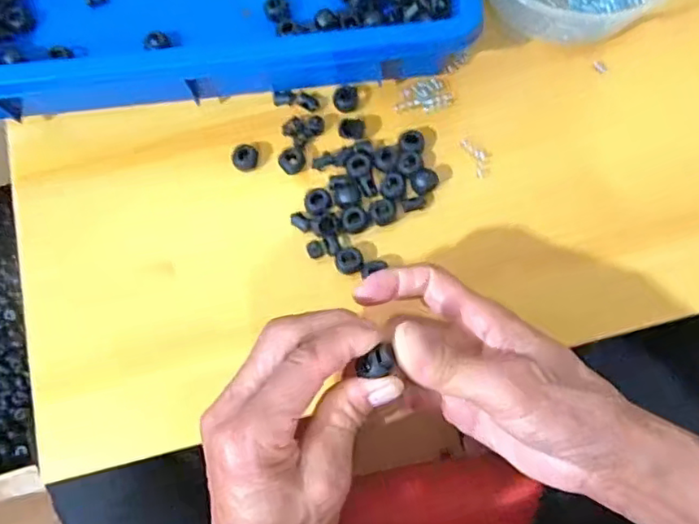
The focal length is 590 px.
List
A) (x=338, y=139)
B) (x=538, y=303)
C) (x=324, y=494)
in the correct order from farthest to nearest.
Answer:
1. (x=338, y=139)
2. (x=538, y=303)
3. (x=324, y=494)

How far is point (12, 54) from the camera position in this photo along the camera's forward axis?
1.313ft

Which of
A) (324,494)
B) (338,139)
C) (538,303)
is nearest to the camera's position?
(324,494)

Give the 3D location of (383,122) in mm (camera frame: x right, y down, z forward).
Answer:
(22, -91, 386)

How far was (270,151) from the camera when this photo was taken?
386 millimetres

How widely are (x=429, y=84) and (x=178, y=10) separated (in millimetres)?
179

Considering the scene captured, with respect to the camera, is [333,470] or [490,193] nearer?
[333,470]

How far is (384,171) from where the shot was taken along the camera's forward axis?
1.214 feet

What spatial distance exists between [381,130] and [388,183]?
0.130 ft

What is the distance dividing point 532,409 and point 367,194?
0.561 feet

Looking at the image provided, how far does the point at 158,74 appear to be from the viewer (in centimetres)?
39.2

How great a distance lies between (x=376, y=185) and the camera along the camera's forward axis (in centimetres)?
36.9

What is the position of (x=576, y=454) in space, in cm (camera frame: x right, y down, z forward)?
(9.8, 8.3, 25.7)

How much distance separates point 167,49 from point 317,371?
0.862 ft

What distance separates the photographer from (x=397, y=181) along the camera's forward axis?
36.9 centimetres

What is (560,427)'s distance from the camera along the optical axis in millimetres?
250

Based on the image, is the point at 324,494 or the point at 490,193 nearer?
the point at 324,494

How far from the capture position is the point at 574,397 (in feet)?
0.822

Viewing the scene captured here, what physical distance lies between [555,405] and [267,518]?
0.414ft

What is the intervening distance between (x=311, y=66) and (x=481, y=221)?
151 mm

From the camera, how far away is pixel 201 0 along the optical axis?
40.6cm

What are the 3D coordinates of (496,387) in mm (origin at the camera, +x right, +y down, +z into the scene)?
(62, 53, 252)
